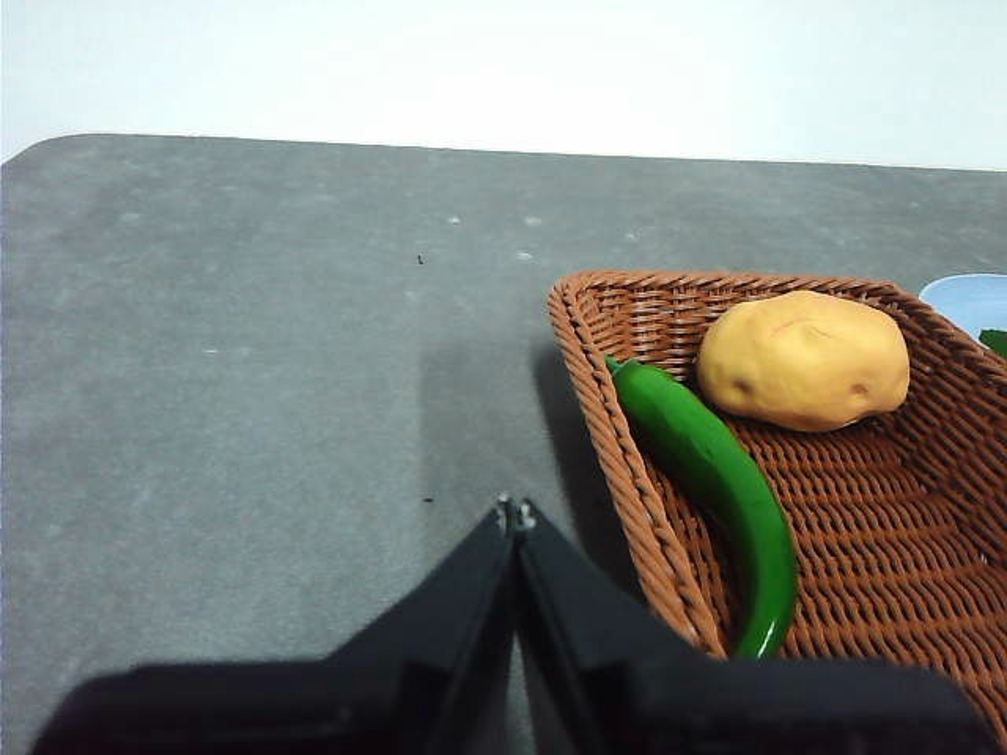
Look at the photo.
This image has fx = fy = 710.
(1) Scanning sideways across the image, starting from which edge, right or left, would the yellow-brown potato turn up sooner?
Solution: right
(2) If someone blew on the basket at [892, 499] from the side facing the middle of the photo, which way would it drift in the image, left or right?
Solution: right
